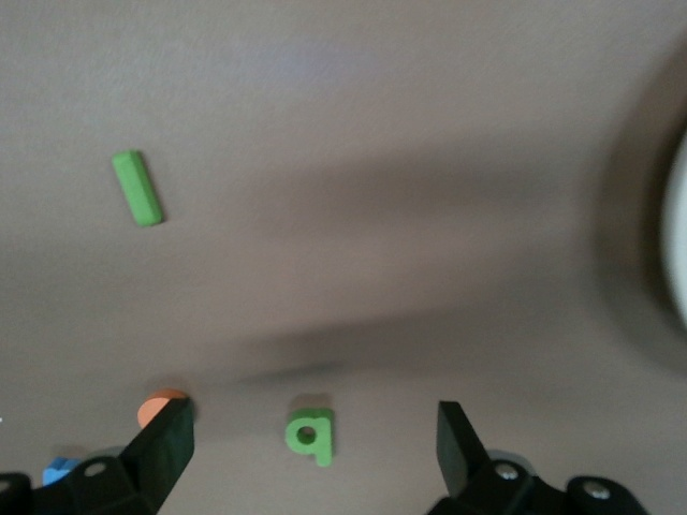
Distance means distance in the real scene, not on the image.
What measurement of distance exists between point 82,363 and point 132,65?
0.14 m

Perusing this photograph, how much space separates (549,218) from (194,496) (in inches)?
9.43

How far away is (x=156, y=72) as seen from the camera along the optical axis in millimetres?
171

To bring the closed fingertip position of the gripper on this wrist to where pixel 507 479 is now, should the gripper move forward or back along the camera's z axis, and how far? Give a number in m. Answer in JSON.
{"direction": "back", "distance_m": 0.063}

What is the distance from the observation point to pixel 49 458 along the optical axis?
0.22m

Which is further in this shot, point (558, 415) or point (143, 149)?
point (558, 415)

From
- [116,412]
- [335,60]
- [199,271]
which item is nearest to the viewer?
[335,60]

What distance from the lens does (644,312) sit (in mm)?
207

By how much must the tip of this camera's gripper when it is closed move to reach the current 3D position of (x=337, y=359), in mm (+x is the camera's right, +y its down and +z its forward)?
(6, -9, 47)

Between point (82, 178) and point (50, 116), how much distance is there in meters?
0.03

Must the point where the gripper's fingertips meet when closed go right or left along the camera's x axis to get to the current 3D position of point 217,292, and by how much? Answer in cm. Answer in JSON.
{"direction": "left", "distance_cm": 5.1}

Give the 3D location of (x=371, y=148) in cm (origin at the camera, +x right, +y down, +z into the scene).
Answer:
(1.1, -4.8, 18.2)

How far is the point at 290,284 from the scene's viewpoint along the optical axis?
19.9cm

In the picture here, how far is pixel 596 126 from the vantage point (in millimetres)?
181

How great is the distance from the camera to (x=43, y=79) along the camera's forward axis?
0.17 m

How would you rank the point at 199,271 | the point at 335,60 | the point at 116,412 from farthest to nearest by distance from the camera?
the point at 116,412 > the point at 199,271 > the point at 335,60

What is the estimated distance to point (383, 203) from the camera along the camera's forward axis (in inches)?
7.44

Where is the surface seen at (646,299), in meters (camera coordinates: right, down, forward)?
(0.150, 0.020, 0.205)

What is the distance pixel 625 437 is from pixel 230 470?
220 millimetres

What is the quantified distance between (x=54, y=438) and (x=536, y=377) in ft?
0.84

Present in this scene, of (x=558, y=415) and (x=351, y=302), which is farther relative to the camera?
(x=558, y=415)

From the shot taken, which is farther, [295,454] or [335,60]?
[295,454]

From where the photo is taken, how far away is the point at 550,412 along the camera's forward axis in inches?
8.79

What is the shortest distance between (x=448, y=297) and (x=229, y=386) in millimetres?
120

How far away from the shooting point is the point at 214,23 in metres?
0.17

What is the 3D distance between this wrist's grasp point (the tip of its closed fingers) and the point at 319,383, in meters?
0.05

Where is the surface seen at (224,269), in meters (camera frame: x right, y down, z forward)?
(-0.057, 0.005, 0.195)
